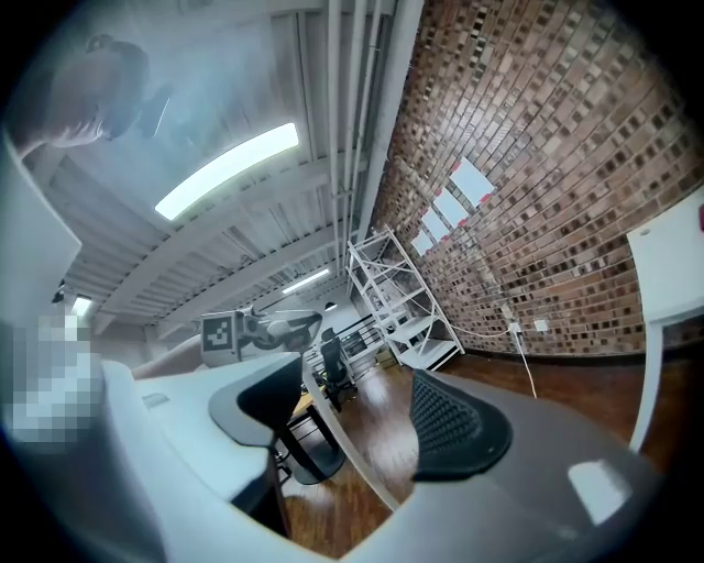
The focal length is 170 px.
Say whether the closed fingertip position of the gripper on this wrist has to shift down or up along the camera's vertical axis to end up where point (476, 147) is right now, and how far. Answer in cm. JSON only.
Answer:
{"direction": "up", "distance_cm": 84.2}

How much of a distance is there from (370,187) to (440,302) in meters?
1.784

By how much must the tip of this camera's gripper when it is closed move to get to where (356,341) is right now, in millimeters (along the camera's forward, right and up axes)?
(4541, 134, -1815)

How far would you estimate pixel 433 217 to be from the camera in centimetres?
138.0

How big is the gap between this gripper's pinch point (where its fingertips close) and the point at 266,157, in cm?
138.9

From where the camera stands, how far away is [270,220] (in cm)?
233.3

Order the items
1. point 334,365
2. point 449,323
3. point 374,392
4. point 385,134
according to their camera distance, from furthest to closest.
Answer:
1. point 334,365
2. point 374,392
3. point 449,323
4. point 385,134

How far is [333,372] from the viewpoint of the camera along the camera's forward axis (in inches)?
95.65

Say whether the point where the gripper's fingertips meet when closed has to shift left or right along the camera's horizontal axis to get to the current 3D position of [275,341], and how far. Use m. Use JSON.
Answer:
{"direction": "left", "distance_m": 0.101}

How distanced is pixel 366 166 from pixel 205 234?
6.976 ft

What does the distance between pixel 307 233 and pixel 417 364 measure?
115.92 inches

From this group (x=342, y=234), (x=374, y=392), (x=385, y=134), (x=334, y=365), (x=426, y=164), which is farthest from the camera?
(x=342, y=234)

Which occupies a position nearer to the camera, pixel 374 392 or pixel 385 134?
pixel 385 134

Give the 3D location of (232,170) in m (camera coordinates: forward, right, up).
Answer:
(0.893, -0.837, 0.743)

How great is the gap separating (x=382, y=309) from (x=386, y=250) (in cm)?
93.9

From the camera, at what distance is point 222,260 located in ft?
8.063

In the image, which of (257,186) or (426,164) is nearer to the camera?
(426,164)

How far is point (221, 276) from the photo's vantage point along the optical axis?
2.814 meters

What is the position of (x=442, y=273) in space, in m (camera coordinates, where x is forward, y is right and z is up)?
(1.622, 0.948, 0.043)

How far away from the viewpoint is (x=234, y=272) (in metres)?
2.957

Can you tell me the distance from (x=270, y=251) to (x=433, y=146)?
3.084 m

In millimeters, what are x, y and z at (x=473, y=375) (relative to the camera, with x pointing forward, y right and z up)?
(1293, 1201, -977)

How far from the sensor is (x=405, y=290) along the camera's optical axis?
267.9cm

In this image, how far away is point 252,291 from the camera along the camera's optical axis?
13.490ft

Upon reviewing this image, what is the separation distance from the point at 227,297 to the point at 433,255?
3712mm

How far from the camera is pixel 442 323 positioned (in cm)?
201.8
